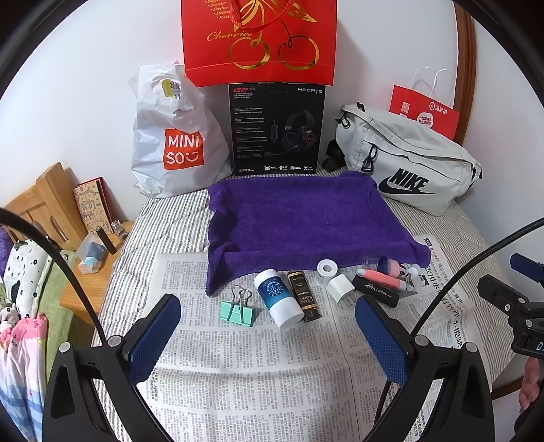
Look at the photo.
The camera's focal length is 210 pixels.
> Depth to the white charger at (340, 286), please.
Approx. 0.263 m
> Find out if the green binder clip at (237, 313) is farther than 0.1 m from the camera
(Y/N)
Y
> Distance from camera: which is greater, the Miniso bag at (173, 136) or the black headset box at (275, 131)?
The black headset box
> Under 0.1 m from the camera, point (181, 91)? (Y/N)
N
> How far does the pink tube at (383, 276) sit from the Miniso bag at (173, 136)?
Approx. 0.451 m
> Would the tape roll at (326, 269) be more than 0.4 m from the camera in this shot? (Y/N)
N
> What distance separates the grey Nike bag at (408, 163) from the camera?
Approx. 0.374 m
